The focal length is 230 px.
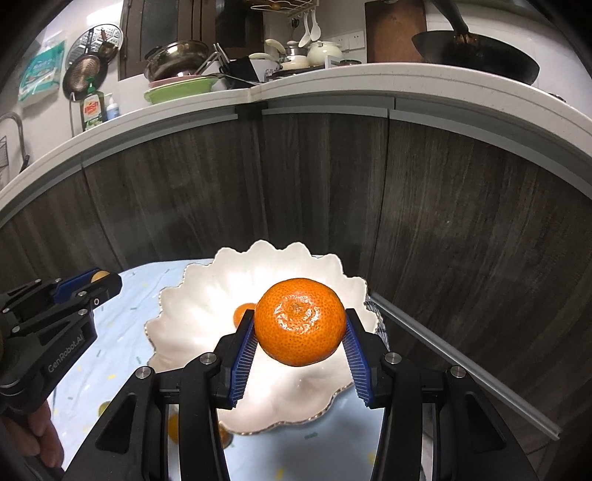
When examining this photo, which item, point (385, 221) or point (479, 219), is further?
point (385, 221)

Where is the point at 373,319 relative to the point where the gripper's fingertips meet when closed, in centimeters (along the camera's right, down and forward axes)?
(8.1, 3.5, 10.8)

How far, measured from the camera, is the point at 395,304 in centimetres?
38.5

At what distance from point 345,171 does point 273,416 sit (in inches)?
14.29

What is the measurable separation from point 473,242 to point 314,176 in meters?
0.310

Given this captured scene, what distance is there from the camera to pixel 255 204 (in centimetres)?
64.0

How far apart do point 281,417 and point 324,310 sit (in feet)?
0.504

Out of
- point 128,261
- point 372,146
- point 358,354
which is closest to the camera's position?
point 358,354

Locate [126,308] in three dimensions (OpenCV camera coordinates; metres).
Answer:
(-0.330, 0.102, 0.334)

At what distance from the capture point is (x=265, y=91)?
39.6 centimetres

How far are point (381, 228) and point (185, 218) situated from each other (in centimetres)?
45.8

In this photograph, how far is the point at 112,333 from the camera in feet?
0.935

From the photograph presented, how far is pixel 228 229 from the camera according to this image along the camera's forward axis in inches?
24.46

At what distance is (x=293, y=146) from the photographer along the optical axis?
0.439m

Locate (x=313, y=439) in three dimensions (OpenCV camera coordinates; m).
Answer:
(0.015, 0.197, 0.185)

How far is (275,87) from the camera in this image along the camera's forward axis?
367 millimetres

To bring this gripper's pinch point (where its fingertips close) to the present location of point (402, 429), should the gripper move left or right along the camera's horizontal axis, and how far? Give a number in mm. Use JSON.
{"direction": "right", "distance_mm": 25}

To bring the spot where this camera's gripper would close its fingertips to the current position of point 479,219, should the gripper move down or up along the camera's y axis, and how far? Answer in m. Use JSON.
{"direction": "up", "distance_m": 0.078}

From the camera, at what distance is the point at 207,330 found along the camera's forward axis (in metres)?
0.303

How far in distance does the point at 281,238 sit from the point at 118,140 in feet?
1.670

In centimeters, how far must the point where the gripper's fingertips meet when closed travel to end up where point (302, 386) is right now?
15.4

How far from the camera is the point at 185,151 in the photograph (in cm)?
44.5

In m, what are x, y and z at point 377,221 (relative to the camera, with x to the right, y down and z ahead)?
(0.126, -0.053, 0.350)

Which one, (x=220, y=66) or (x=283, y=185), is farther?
(x=220, y=66)

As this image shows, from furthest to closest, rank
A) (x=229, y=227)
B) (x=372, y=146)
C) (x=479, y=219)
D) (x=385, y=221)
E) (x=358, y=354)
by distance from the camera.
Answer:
(x=229, y=227)
(x=385, y=221)
(x=372, y=146)
(x=479, y=219)
(x=358, y=354)

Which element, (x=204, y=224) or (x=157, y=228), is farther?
(x=204, y=224)

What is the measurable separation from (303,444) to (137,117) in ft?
1.998
